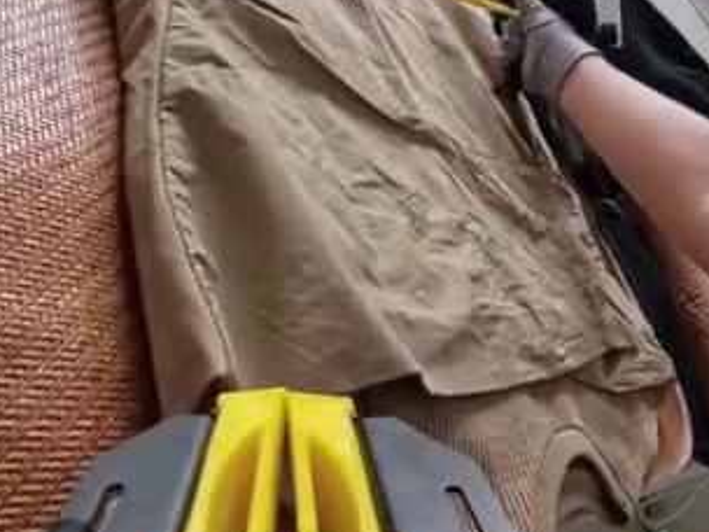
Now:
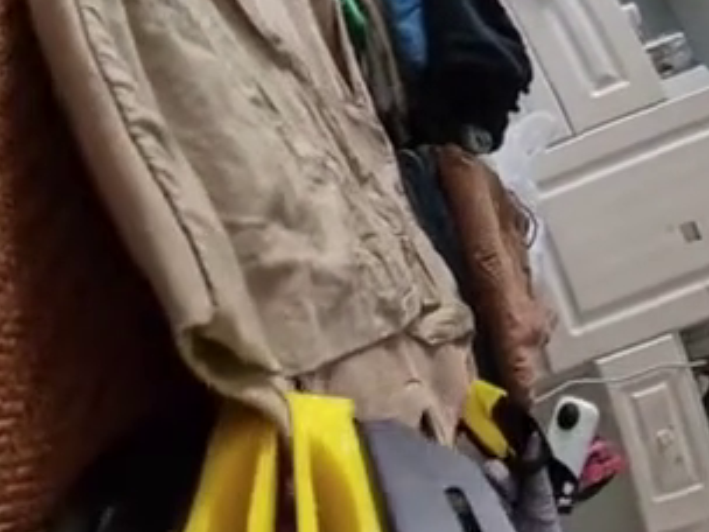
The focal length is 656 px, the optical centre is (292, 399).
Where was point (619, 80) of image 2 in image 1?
out of view
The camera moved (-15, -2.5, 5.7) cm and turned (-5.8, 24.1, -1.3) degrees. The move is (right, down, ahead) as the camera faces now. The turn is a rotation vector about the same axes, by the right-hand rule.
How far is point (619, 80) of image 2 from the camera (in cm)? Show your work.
Same point in image 1: out of view, so can't triangulate
Depth ≈ 241.3 cm
